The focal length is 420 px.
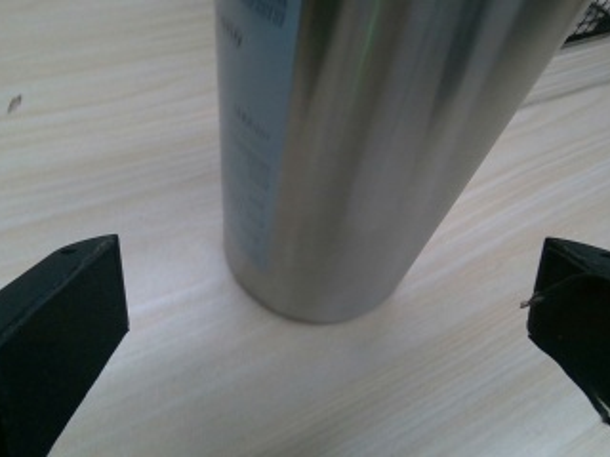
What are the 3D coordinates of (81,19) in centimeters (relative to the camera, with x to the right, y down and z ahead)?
(-16.1, -15.0, 28.9)

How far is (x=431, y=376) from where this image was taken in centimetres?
17.2

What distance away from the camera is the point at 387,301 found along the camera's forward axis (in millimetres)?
189

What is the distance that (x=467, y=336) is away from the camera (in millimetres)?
184

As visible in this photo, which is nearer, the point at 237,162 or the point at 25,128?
the point at 237,162

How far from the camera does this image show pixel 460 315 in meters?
0.19

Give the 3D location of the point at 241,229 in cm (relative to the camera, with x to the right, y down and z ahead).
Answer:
(-2.4, 0.0, 15.2)

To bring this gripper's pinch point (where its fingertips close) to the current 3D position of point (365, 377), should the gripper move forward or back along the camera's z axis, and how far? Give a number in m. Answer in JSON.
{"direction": "forward", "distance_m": 0.054}

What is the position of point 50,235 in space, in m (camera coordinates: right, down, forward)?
(-0.118, 0.003, 0.186)

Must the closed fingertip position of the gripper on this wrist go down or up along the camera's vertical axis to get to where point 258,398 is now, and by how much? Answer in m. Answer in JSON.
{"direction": "down", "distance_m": 0.058}

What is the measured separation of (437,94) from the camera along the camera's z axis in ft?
0.31

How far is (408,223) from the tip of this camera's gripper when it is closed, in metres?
0.04

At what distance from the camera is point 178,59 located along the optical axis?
0.904ft

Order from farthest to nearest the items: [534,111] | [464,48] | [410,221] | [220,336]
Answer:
[534,111], [220,336], [410,221], [464,48]

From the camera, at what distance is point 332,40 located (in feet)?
0.28

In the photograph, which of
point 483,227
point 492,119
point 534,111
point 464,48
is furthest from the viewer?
point 534,111

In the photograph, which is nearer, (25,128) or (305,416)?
(305,416)

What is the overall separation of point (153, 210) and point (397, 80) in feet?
0.48

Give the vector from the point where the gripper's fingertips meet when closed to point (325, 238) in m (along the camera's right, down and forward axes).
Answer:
(0.001, -0.004, 0.020)

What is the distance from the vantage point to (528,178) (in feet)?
0.82

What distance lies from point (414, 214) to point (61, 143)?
19.3cm

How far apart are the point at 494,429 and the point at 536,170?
6.29 inches

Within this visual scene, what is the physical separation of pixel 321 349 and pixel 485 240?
107 millimetres

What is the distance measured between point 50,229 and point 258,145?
0.426ft

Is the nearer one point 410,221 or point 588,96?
point 410,221

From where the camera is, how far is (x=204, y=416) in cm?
15.2
